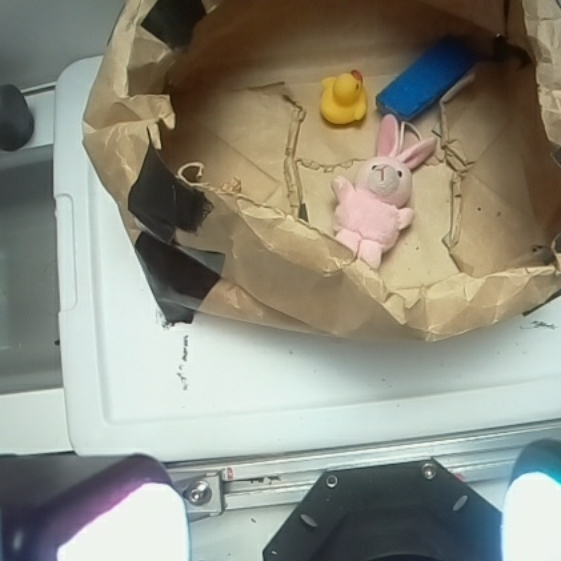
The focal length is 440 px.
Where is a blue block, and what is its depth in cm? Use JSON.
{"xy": [449, 59], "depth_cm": 28.4}
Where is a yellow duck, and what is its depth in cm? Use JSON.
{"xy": [343, 99], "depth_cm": 28.6}
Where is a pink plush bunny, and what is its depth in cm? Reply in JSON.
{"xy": [372, 216], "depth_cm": 27.8}
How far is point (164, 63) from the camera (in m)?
0.21
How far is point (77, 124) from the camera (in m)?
0.31
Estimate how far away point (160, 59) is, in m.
0.21
